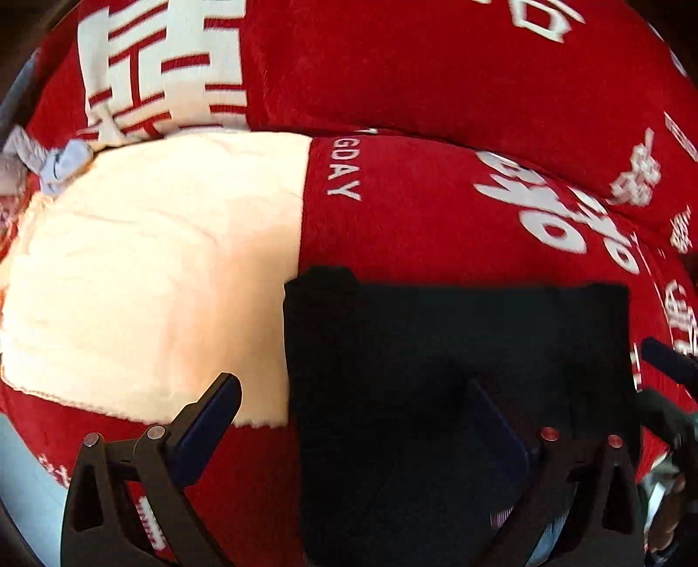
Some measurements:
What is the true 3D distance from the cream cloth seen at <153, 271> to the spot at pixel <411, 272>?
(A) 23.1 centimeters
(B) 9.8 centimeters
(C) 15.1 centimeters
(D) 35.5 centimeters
A
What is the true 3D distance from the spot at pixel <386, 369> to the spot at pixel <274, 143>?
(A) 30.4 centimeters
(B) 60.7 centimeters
A
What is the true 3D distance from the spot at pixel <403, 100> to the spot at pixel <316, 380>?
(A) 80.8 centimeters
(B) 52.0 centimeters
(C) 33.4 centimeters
C
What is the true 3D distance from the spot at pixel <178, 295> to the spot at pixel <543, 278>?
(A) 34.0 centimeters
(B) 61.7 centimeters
A
